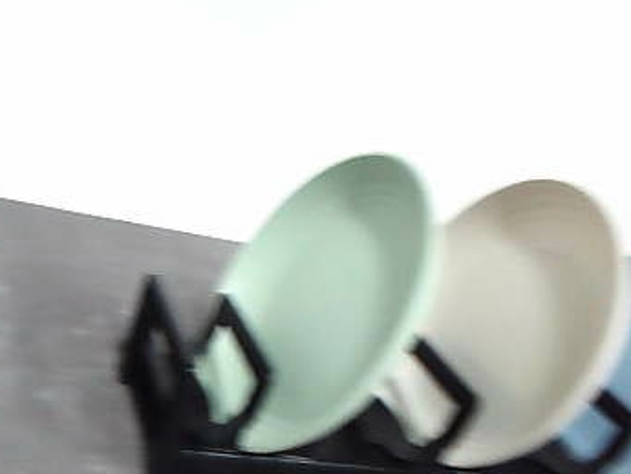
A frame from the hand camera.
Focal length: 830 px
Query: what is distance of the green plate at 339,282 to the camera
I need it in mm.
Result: Roughly 523 millimeters.
